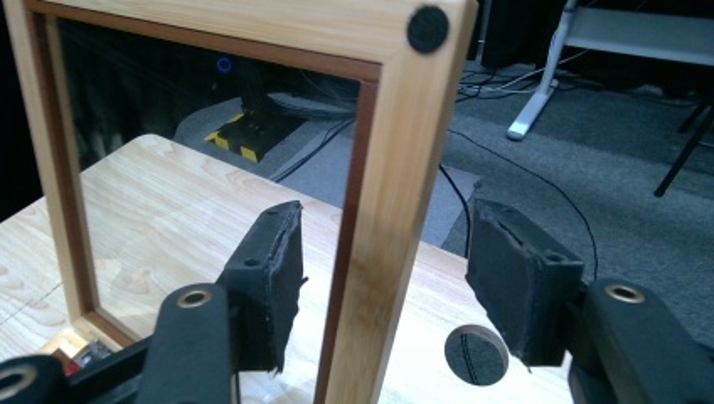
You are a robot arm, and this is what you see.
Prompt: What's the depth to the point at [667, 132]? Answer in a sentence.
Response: The estimated depth of the point at [667, 132] from the camera is 144 centimeters.

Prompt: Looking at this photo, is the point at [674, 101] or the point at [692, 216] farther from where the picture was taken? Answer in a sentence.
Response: Ranking the point at [674, 101] and the point at [692, 216] by depth, the farther comes out as the point at [674, 101].

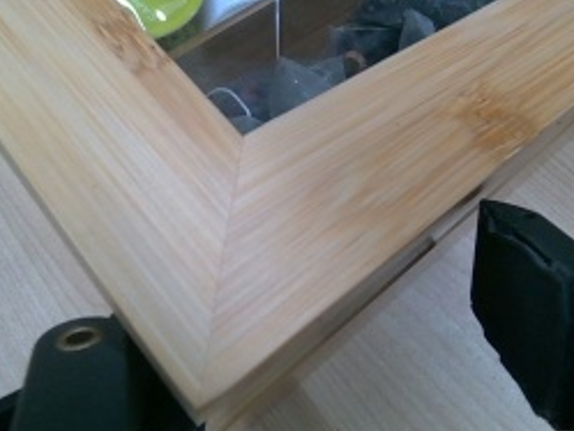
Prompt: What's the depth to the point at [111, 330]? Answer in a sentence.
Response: The estimated depth of the point at [111, 330] from the camera is 7 centimeters.

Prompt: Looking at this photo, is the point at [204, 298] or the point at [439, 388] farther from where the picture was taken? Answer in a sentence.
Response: Ranking the point at [204, 298] and the point at [439, 388] by depth, the farther comes out as the point at [439, 388].

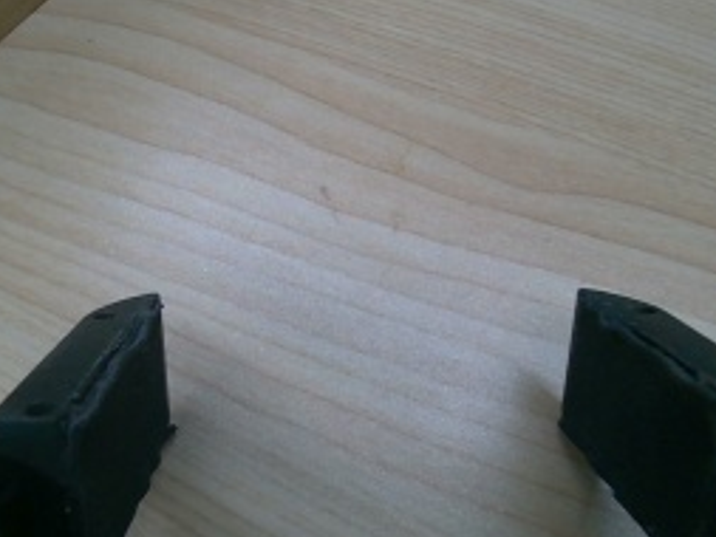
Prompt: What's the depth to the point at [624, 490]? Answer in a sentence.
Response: The estimated depth of the point at [624, 490] from the camera is 8 centimeters.

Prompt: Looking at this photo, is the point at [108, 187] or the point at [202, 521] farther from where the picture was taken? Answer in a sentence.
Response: Ranking the point at [108, 187] and the point at [202, 521] by depth, the farther comes out as the point at [108, 187].

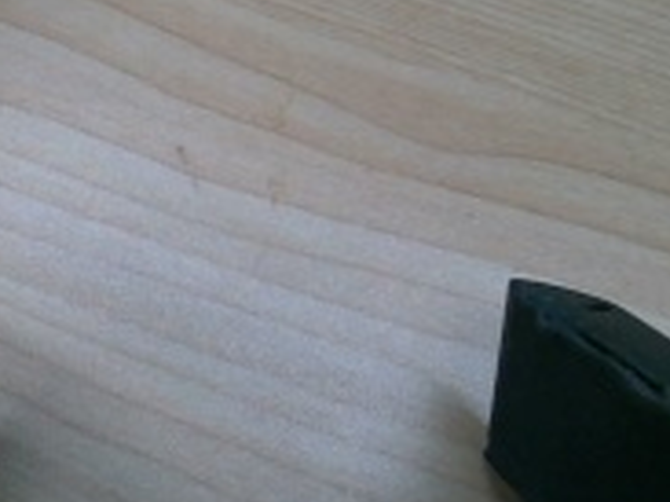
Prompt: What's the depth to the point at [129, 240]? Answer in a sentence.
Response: The estimated depth of the point at [129, 240] from the camera is 12 centimeters.

